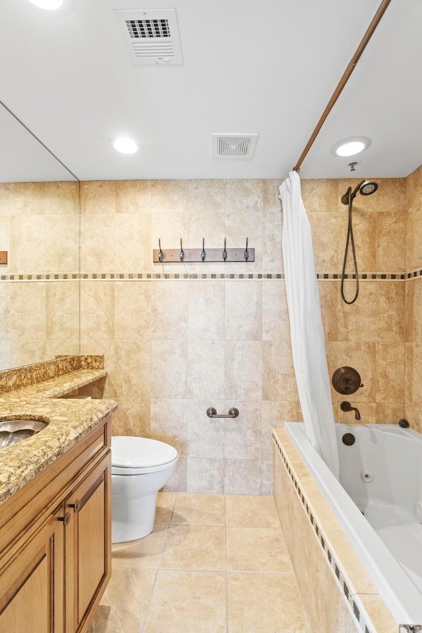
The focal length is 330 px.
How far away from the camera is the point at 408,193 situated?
2223 mm

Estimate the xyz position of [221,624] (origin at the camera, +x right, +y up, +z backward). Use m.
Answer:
(0.04, -1.25, -1.34)

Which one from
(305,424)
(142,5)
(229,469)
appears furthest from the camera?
(229,469)

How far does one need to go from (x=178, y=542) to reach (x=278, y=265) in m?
1.80

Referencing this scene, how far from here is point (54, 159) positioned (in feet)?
6.68

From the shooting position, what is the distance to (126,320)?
2336 millimetres

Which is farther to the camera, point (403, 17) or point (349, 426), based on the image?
point (349, 426)

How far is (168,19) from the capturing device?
3.62ft

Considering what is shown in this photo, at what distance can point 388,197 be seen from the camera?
7.39ft

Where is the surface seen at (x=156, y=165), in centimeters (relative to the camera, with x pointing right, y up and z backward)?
(-35, 97, -211)

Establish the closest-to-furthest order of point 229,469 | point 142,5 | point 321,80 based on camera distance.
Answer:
point 142,5 → point 321,80 → point 229,469

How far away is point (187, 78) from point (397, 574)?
1.89 meters

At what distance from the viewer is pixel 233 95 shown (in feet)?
4.83

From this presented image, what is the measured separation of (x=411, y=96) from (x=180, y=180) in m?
1.41

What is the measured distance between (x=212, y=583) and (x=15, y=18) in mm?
2382

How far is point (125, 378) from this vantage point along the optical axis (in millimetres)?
2332

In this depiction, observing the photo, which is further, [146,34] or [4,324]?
[4,324]

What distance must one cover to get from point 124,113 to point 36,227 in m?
0.79

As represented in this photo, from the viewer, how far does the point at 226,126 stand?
170 cm

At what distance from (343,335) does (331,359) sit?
183mm

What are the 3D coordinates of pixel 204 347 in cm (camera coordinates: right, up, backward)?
(-5, -22, -230)

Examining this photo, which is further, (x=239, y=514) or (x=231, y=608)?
(x=239, y=514)

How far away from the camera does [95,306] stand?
235 centimetres
